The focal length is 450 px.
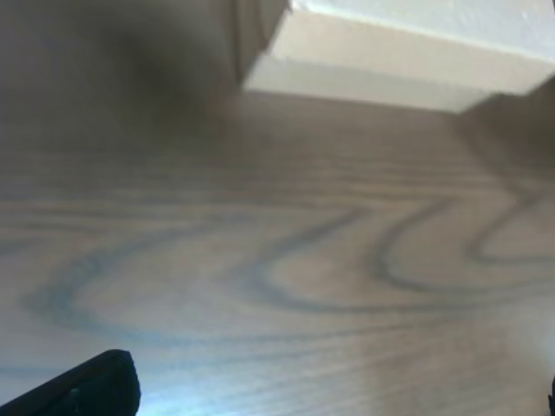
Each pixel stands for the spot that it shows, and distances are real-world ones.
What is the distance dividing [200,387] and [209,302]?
5.1 centimetres

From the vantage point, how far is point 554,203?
0.396m

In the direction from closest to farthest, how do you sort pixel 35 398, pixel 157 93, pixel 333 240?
pixel 35 398, pixel 157 93, pixel 333 240

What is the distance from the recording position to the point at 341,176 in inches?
13.08

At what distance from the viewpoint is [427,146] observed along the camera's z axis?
0.361 meters

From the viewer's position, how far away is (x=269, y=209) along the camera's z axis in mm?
311

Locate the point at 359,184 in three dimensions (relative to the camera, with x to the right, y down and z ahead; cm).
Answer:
(6.2, -1.8, 33.6)

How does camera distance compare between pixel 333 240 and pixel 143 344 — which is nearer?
pixel 143 344

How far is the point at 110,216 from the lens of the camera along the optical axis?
0.925ft

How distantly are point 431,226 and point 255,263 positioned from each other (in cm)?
14.7

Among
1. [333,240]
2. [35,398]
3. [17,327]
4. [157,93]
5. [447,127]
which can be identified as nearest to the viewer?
[35,398]

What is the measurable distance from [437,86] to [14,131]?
0.269 meters

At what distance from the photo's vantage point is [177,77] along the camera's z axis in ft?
1.009

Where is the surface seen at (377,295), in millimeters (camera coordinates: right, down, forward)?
(74, 65, 326)

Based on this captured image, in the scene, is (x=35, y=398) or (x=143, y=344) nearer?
(x=35, y=398)

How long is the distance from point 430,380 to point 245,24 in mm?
289

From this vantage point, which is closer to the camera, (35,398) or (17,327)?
(35,398)

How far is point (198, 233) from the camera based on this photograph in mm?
295

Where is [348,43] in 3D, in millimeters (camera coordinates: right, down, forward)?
(39, -89, 244)

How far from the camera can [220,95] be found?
0.314 m

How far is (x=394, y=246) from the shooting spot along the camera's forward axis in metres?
0.336

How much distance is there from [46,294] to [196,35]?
18.6 centimetres

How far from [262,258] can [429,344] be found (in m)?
0.147
